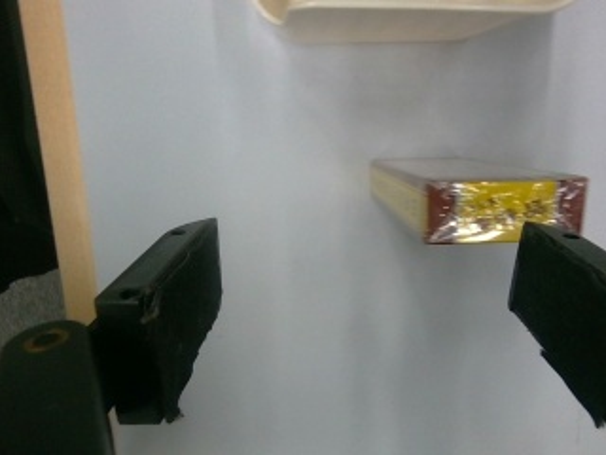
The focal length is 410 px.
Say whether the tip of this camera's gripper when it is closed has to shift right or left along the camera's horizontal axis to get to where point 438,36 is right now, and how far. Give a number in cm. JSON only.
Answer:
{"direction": "right", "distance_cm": 6.2}

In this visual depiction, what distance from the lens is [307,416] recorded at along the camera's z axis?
0.969 ft

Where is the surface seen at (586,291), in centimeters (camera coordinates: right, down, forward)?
(5.3, 1.2, 7.4)

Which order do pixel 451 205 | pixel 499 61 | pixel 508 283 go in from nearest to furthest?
1. pixel 451 205
2. pixel 499 61
3. pixel 508 283

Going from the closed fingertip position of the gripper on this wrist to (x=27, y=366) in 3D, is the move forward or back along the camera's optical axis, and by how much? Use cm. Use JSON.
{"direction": "back", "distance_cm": 5.1}

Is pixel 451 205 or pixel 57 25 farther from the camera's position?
pixel 57 25

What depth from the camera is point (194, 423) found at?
297mm

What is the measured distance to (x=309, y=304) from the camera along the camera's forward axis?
278 millimetres

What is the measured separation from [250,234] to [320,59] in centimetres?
11.6

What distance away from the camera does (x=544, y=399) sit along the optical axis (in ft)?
0.960

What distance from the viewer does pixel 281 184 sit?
0.263 metres

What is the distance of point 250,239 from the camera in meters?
0.270

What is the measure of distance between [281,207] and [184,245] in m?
0.181

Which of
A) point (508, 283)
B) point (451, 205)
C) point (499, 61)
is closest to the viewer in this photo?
point (451, 205)

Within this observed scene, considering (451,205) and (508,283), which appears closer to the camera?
(451,205)

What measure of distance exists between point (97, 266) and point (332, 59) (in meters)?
0.198

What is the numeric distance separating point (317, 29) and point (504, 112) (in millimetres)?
133

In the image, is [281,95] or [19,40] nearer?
[281,95]

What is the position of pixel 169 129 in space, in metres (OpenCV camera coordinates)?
(-0.081, -0.060, 0.256)

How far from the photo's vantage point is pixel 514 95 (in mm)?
251

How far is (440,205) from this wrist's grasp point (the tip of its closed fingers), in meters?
0.048

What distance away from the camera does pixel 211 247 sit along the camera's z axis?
0.095 meters

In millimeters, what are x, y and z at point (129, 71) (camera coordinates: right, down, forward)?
(-103, -93, 250)

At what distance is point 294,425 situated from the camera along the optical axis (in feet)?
0.975

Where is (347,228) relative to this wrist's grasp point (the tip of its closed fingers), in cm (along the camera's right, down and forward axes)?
(1.4, -0.6, 15.6)

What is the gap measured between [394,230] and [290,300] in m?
0.084

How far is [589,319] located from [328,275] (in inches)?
8.10
